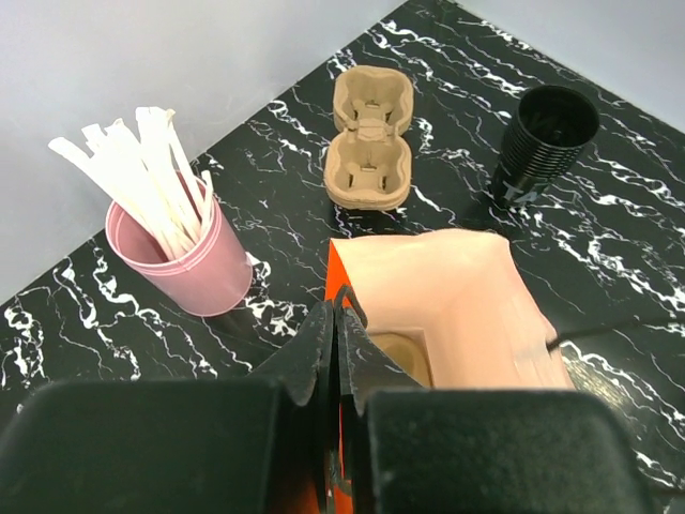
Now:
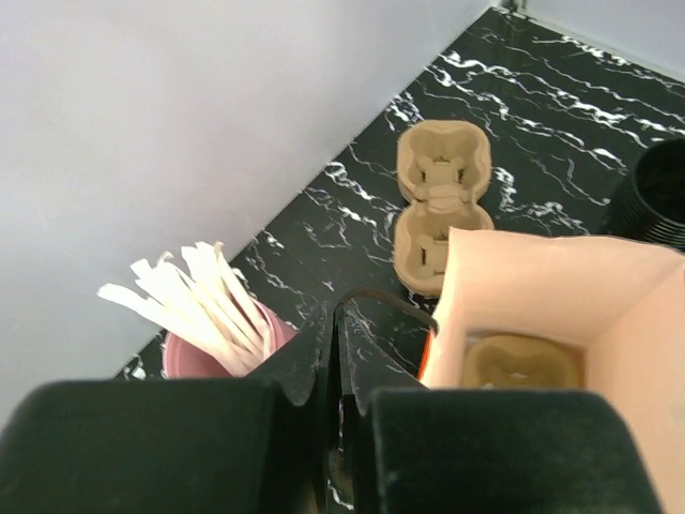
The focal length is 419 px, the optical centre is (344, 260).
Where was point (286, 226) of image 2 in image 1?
[227, 151]
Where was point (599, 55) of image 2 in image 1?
[509, 39]
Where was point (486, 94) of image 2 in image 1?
[415, 59]
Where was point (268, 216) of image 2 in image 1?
[210, 140]
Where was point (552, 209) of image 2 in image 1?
[461, 154]
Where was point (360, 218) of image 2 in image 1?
[296, 149]
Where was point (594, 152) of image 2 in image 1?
[498, 113]
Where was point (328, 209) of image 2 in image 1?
[268, 139]
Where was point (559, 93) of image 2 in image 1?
[475, 65]
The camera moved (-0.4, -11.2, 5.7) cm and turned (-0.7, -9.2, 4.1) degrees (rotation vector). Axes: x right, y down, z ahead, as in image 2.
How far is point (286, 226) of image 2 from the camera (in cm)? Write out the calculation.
Match in image 1: (227, 151)
Lens distortion: small
Corrected for the turn = (227, 151) rotated by (0.7, 9.2, -4.1) degrees = (289, 155)
Shift in y = 155 − 226 = -71 px
Pixels from centre = 155 − 260 = -105 px
Depth = (focal length × move down − pixels from centre × move ahead) ÷ shift = (419 × (-11.2) − (-105) × 5.7) ÷ (-71) = (-4692.8 − (-598.5)) ÷ (-71) = -4094.3 ÷ (-71) = 57.7 cm
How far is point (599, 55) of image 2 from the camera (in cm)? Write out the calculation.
Match in image 1: (509, 39)
Lens distortion: small
Corrected for the turn = (509, 39) rotated by (0.7, 9.2, -4.1) degrees = (576, 0)
Shift in y = 0 − 55 = -55 px
Pixels from centre = 0 − 260 = -260 px
Depth = (focal length × move down − pixels from centre × move ahead) ÷ shift = (419 × (-11.2) − (-260) × 5.7) ÷ (-55) = (-4692.8 − (-1482)) ÷ (-55) = -3210.8 ÷ (-55) = 58.4 cm
